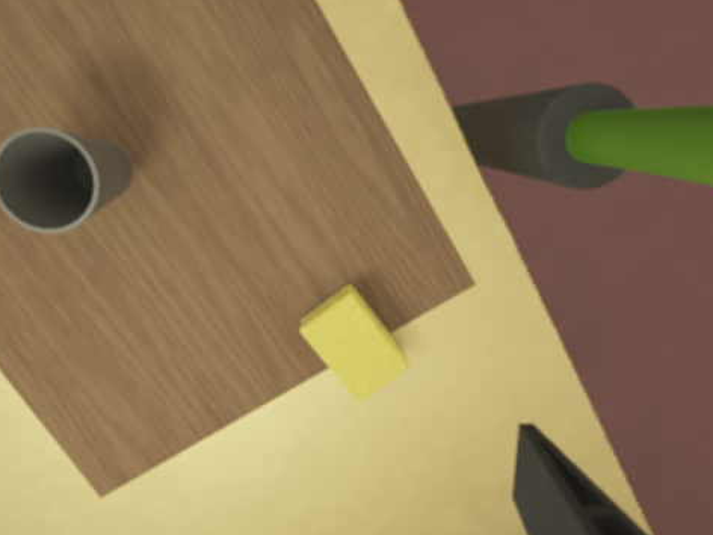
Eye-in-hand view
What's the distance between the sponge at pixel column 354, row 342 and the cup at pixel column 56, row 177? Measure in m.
About 0.281 m, straight-line.
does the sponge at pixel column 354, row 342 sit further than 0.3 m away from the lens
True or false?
true
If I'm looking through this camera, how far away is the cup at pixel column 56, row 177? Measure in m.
Looks like 0.455 m.
